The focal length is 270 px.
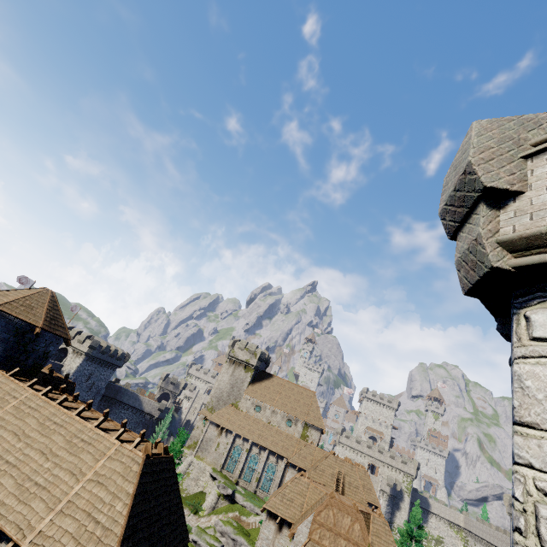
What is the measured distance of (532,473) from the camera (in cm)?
285

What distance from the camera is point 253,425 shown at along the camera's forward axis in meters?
46.2

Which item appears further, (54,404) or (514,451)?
(54,404)

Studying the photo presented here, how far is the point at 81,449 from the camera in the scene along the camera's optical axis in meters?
12.1

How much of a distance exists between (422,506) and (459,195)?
100m

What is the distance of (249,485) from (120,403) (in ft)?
122

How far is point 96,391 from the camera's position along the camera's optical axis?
55.2 metres

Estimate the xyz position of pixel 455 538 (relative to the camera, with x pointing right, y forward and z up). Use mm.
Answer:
(46620, 69875, -67582)

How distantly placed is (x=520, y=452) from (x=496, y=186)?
11.8 ft

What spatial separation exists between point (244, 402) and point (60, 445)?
41.6 m

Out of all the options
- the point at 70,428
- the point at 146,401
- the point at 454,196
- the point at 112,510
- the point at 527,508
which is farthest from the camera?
the point at 146,401

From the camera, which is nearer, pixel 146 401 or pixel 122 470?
pixel 122 470

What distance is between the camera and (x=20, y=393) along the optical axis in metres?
14.0

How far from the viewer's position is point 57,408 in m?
13.5

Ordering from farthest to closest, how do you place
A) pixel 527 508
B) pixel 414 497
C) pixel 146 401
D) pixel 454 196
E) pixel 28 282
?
pixel 414 497 > pixel 146 401 > pixel 28 282 > pixel 454 196 > pixel 527 508

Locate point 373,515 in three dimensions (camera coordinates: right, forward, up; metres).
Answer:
(9.44, 25.70, -22.77)

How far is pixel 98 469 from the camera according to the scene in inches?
450

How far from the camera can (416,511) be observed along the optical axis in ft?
105

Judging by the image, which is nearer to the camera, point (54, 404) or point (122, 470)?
point (122, 470)

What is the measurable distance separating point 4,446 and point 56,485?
3326 mm

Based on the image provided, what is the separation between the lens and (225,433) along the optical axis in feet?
149

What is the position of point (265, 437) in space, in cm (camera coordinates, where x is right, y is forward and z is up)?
(-132, 4459, -2669)

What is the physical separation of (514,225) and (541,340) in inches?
64.9
